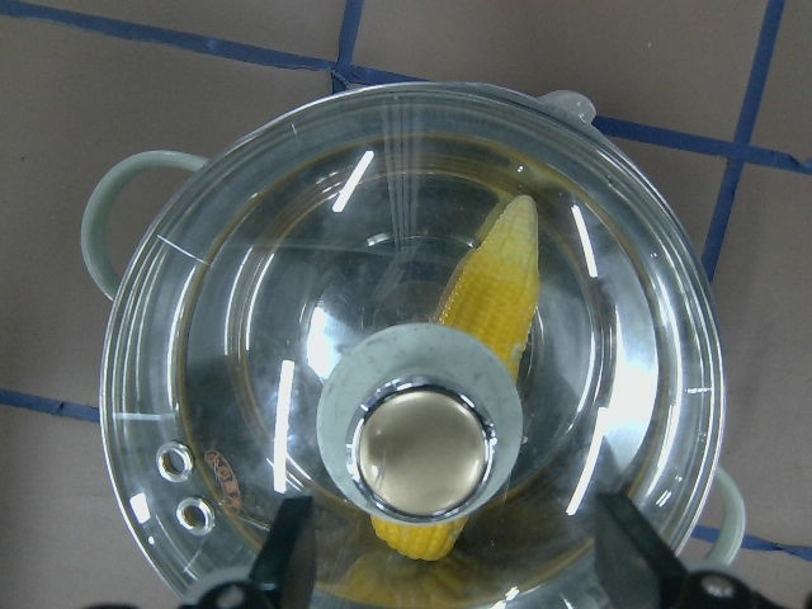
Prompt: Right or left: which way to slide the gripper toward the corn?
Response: Right

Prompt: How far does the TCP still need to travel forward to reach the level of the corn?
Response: ~11.7 cm

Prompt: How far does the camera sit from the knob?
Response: ~17.2 cm

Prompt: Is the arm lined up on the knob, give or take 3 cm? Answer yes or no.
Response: Yes

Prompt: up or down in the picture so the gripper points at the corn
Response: Up

